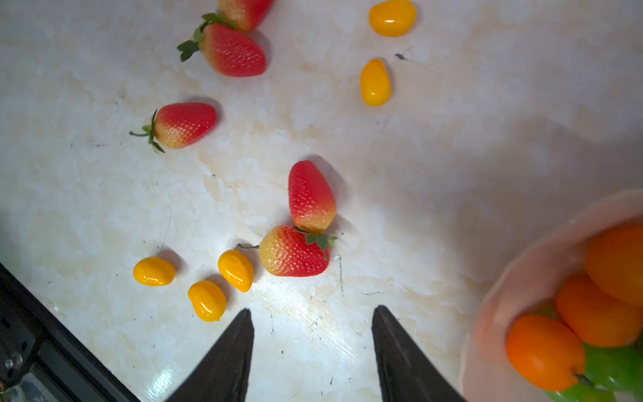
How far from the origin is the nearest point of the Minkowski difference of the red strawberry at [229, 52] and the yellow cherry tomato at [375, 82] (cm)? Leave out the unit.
9
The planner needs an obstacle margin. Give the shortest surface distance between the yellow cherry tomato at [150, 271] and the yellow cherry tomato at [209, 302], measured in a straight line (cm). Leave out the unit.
2
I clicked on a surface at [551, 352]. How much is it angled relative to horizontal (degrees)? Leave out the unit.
21
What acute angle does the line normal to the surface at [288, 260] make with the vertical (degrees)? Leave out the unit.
15
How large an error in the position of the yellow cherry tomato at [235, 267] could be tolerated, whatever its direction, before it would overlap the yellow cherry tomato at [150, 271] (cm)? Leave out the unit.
5
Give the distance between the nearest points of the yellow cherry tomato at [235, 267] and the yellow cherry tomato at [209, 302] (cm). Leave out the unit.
2
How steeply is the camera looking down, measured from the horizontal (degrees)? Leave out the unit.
83
